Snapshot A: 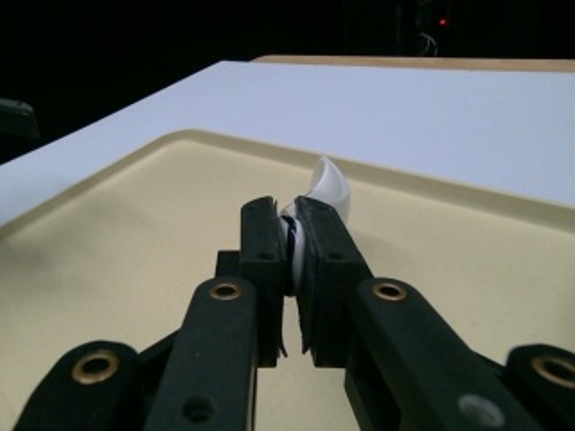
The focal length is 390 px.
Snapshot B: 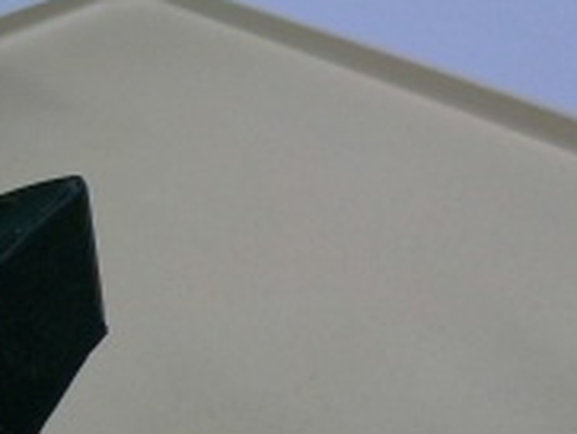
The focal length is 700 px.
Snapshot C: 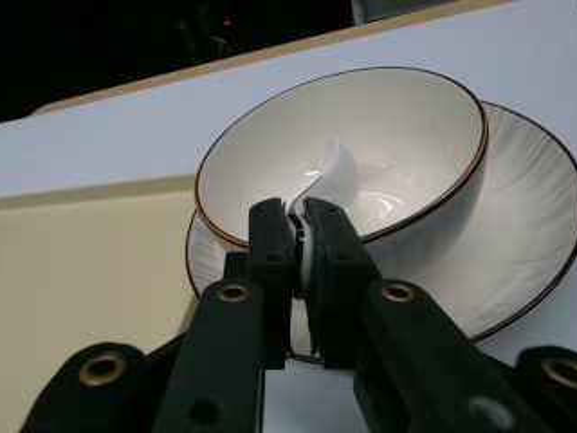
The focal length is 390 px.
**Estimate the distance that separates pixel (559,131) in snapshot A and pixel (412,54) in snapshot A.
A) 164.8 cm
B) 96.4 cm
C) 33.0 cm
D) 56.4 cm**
A

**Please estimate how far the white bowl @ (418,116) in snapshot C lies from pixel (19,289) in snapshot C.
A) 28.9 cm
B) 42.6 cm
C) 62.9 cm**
A

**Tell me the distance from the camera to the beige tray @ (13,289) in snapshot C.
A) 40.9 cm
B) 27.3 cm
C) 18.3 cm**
B

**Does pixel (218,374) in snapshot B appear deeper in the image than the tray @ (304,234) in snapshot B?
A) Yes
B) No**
B

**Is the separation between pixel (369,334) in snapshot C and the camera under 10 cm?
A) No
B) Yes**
B

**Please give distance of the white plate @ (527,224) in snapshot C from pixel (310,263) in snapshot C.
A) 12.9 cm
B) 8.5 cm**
A

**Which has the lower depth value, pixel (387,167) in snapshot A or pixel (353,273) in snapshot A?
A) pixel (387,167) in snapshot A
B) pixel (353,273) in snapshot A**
B

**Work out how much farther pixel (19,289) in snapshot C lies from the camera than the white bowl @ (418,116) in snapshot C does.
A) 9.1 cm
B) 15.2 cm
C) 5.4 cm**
A

